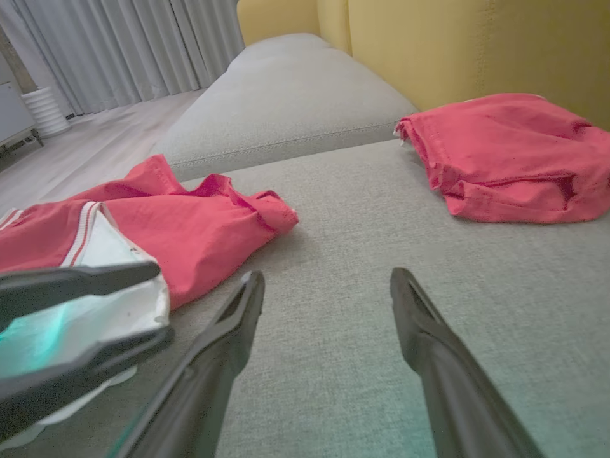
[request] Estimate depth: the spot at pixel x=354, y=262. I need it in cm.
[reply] Looks like 19.2 centimetres.
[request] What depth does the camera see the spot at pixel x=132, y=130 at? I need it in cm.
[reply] 239.8 centimetres or so.
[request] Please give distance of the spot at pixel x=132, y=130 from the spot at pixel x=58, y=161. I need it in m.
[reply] Around 0.528 metres, point to point.
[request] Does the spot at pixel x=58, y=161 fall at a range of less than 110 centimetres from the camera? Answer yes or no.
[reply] No
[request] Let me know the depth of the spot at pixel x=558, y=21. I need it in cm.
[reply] It's about 41.4 centimetres away.
